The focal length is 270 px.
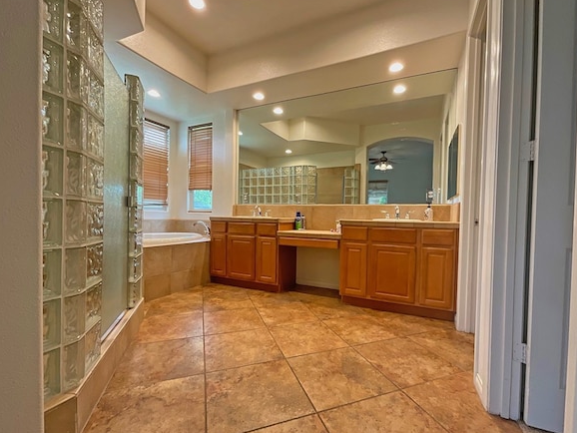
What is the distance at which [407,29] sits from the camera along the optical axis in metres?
2.25

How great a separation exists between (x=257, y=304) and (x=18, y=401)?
2.07 m

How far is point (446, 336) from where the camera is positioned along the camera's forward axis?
6.55ft

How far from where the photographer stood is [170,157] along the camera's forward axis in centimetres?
449

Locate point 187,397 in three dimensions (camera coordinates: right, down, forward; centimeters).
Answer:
(-50, 90, 133)

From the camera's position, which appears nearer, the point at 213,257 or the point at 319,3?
the point at 319,3

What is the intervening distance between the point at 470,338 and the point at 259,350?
5.26 ft

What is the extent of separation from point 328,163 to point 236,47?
5.64 feet

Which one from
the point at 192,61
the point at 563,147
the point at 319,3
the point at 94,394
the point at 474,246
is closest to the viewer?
the point at 563,147

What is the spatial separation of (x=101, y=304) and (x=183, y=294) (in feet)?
5.63

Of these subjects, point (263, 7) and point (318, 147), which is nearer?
point (263, 7)

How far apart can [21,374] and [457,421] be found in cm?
163

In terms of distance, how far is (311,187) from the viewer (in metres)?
3.52

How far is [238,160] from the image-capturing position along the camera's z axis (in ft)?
12.9

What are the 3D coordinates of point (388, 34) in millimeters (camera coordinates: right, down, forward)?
(884, -1595, 2322)

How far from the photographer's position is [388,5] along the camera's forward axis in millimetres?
2326

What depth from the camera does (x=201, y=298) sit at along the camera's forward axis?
2.97 metres

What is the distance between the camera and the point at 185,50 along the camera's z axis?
3066 millimetres

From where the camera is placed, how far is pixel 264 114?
378cm

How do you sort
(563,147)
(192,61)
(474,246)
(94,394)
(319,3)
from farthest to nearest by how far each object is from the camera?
(192,61), (319,3), (474,246), (94,394), (563,147)

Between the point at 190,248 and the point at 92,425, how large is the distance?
229cm

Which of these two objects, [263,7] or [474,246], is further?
[263,7]

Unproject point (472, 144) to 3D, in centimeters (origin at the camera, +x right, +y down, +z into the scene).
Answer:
(139, -55, 196)
